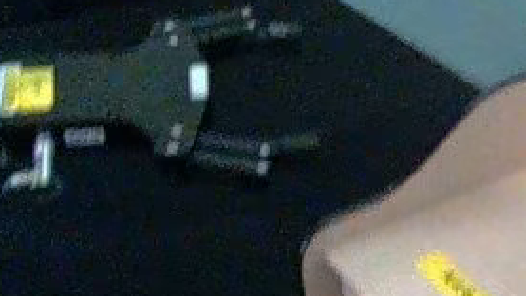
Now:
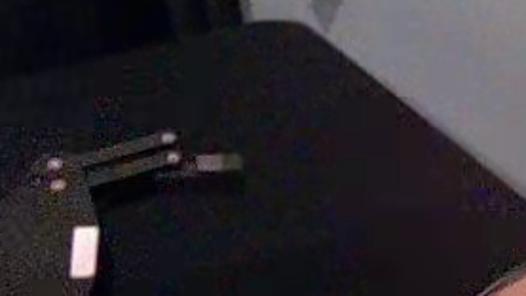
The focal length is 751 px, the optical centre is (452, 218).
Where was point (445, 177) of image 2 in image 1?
[437, 91]
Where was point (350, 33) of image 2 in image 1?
out of view
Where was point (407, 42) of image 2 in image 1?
out of view
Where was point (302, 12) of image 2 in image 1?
out of view
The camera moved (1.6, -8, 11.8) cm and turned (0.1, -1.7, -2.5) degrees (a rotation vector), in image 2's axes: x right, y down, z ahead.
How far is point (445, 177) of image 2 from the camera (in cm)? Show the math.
Same point in image 1: (437, 91)
Lens distortion: small
Corrected for the turn = (437, 91) rotated by (-0.1, 1.7, 2.5) degrees = (465, 92)
Parallax in y = 92 - 177 = -85 px
Pixels from centre = 92 - 218 = -126 px
Depth = (focal length * move down - pixels from centre * move ahead) / parallax = (751 * (-8) - (-126) * 11.8) / (-85) = (-6008 - (-1486.8)) / (-85) = -4521.2 / (-85) = 53.2 cm
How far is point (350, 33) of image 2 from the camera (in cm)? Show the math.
Same point in image 1: out of view, so can't triangulate
Depth ~ 68.3 cm
